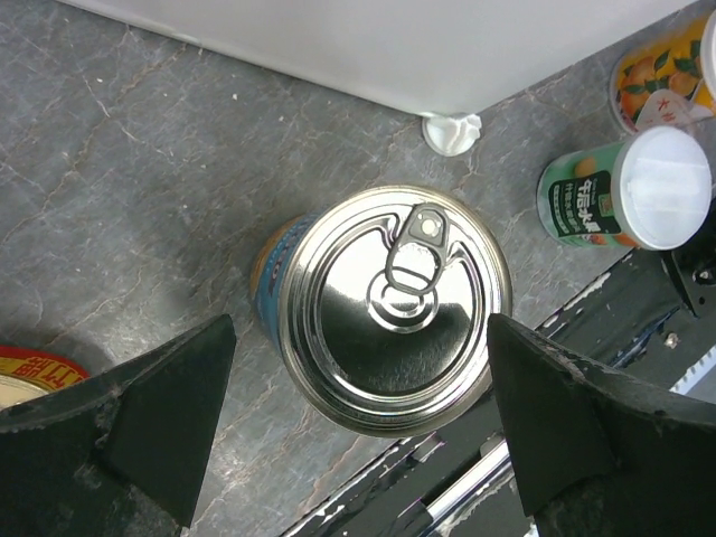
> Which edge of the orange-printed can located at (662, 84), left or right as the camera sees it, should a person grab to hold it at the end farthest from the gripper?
Right
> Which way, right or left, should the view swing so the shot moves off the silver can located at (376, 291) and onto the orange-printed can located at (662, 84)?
Right
